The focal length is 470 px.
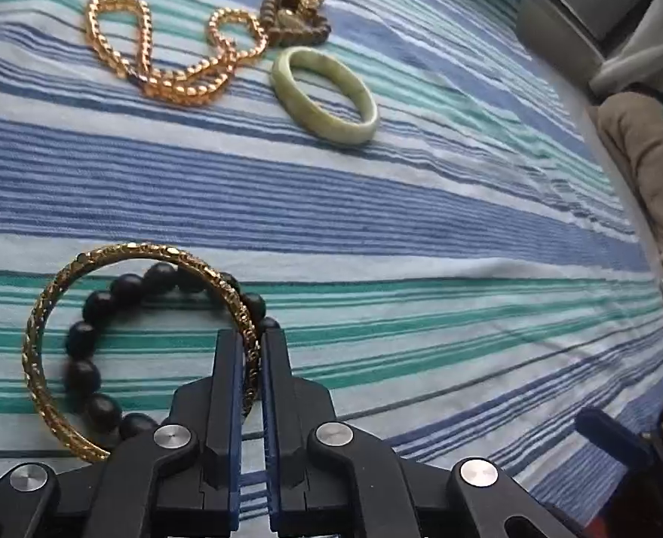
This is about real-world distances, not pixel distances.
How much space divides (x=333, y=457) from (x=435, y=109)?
357mm

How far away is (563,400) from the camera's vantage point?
0.969 ft

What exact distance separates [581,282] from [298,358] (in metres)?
0.34

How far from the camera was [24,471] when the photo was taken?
0.06m

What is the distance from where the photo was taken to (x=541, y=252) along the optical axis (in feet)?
1.23

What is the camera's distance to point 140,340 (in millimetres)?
148

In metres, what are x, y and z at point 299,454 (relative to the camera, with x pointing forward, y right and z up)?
(0.081, -0.005, -0.034)

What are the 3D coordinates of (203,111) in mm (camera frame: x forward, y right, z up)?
(216, -63, 79)

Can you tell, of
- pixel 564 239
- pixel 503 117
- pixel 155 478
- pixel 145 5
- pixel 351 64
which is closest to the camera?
pixel 155 478

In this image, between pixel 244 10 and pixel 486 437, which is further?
pixel 244 10

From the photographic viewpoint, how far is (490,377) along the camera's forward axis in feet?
0.83

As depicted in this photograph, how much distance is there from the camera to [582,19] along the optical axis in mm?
1177

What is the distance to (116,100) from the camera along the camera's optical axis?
0.19 meters

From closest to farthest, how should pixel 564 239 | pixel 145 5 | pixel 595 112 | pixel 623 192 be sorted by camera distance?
pixel 145 5, pixel 564 239, pixel 623 192, pixel 595 112

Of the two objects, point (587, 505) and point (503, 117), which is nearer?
point (587, 505)

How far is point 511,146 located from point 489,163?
0.293ft

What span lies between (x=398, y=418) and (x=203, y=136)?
0.16 meters

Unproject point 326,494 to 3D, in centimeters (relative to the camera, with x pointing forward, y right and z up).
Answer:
(7.4, 0.1, -3.9)

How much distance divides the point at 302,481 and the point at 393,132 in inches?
10.84

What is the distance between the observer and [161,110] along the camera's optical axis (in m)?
0.20

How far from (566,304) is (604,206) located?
0.33 m

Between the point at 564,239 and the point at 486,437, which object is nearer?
the point at 486,437

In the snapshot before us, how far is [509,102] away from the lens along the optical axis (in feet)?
1.76
